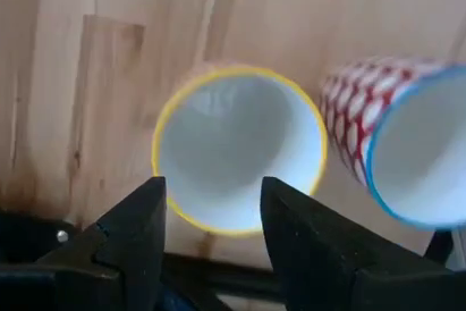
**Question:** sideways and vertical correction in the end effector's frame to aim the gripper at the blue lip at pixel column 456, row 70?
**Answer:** It's 4 inches to the right and 1 inch up.

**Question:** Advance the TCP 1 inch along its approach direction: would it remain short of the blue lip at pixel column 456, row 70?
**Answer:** Yes.

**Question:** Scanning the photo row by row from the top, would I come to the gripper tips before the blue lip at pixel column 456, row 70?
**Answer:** No.

